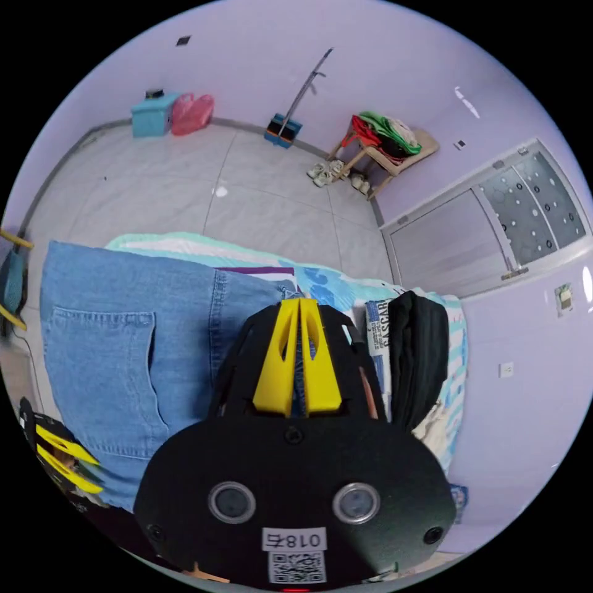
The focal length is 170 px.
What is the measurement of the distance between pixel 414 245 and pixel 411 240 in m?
0.04

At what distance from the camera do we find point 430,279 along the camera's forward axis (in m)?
0.90

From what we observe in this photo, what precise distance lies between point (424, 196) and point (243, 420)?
138.9cm

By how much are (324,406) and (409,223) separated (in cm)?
134.8

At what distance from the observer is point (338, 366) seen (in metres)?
0.07

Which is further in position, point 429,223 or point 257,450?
point 429,223

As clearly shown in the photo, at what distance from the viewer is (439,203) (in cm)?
77.0

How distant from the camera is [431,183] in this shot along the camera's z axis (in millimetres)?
777

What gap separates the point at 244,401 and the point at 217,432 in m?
0.02

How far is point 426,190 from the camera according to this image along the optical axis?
2.704ft

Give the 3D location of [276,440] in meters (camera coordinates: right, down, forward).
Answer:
(-0.007, 0.042, 0.043)

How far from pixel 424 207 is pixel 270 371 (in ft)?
4.40

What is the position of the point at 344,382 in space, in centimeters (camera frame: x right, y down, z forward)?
(2.0, 3.3, 6.7)

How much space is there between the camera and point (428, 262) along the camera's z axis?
0.91 metres

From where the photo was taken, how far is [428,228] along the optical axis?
871 millimetres

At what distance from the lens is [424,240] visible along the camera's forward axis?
91.1 centimetres

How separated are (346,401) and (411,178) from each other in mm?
1488

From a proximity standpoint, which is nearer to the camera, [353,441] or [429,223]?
[353,441]

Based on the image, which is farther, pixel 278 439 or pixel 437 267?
pixel 437 267

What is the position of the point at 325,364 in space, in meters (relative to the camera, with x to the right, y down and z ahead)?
(0.012, 0.027, 0.075)

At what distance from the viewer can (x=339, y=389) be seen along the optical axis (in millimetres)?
65
